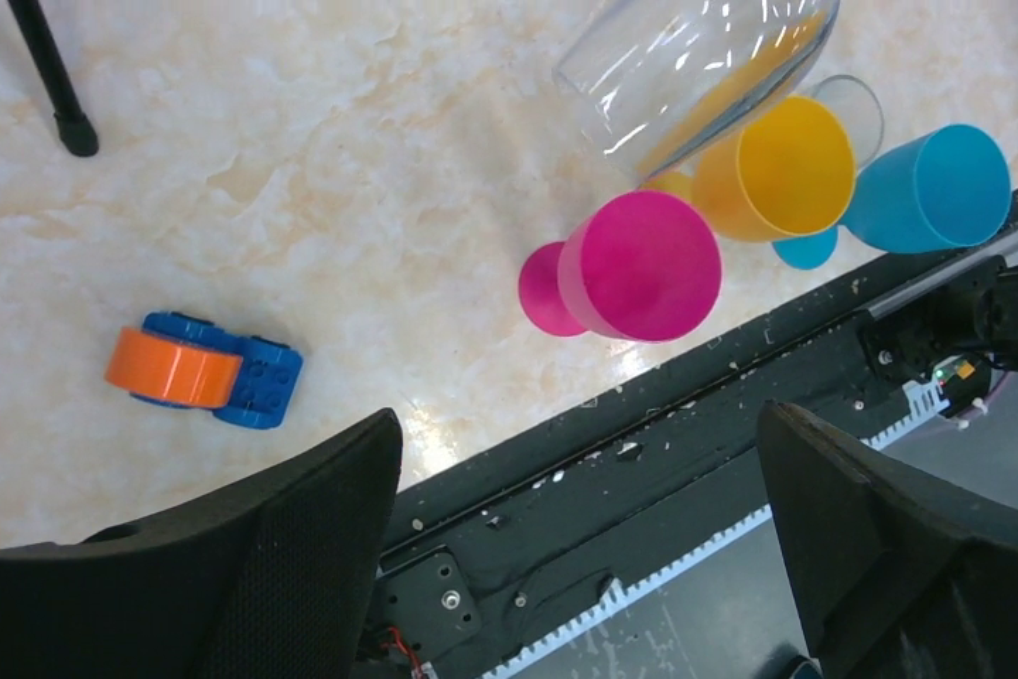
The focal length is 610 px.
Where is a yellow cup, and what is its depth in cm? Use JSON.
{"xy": [775, 173], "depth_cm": 39.8}
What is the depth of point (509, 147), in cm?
47.0
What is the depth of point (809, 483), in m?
0.12
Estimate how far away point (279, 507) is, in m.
0.09
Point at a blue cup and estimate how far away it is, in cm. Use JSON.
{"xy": [946, 161], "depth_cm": 42.6}
